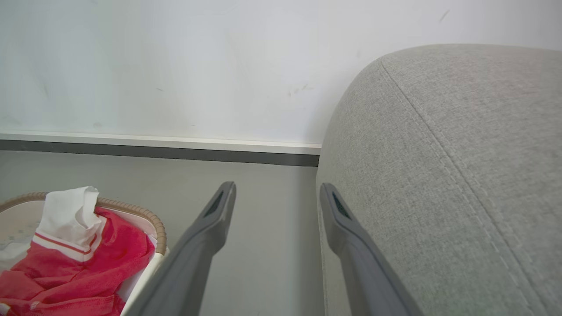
The z-distance from the camera to the dark skirting @ column 154, row 153 is 0.569 m.
In the real scene, the spot at pixel column 462, row 48 and the dark skirting @ column 154, row 153 are separated by 0.640 m, point to point.
The spot at pixel column 152, row 13 sits 0.347 m from the camera.
In the real scene, the spot at pixel column 152, row 13 and the spot at pixel column 187, row 302 are separated by 0.462 m, point to point.
In camera coordinates, the spot at pixel column 90, row 62 has a depth of 0.409 m.
Measured in 3D, the distance from the spot at pixel column 123, row 22 to the spot at pixel column 413, row 18 is 0.492 m.
From the lens, the spot at pixel column 187, row 302 is about 0.060 m away.
Depth-wise, of the spot at pixel column 413, row 18 and the spot at pixel column 462, row 48, the nearer is the spot at pixel column 462, row 48.
